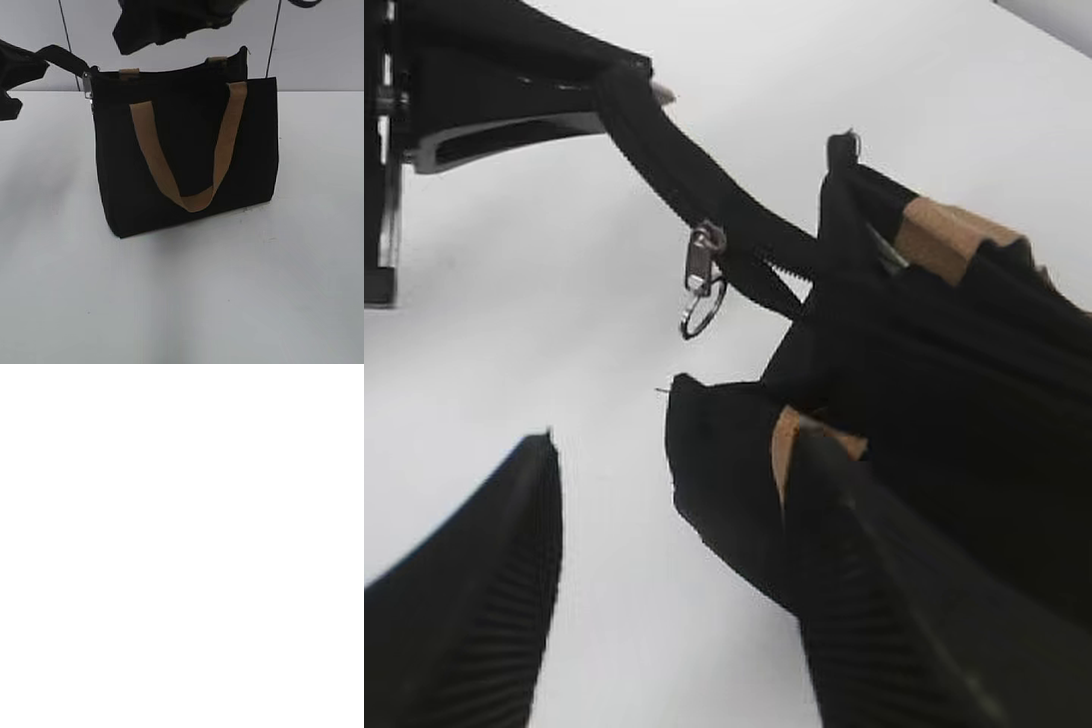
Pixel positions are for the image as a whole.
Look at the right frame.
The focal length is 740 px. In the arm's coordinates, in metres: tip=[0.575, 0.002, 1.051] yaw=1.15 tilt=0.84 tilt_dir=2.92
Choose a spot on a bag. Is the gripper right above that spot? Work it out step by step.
Bag: at (981, 394)
Where the gripper would land: (788, 593)
Offset right in the image ≈ 0.069 m
Offset up in the image ≈ 0.040 m
Image right, in the arm's axes = (cos(yaw), sin(yaw)) = (cos(1.15), sin(1.15)) = (0.408, 0.913)
Image up, in the arm's axes = (-sin(yaw), cos(yaw)) = (-0.913, 0.408)
Move = offset right × image right + offset up × image up = 0.069 × (0.408, 0.913) + 0.040 × (-0.913, 0.408) = (-0.008, 0.079) m
Target = tip + move = (0.575, 0.002) + (-0.008, 0.079) = (0.567, 0.081) m
Length of the move = √((-0.008)² + 0.079²) = 0.079 m
Lined up (within 0.02 m)? 0.079 ≥ 0.02, so no
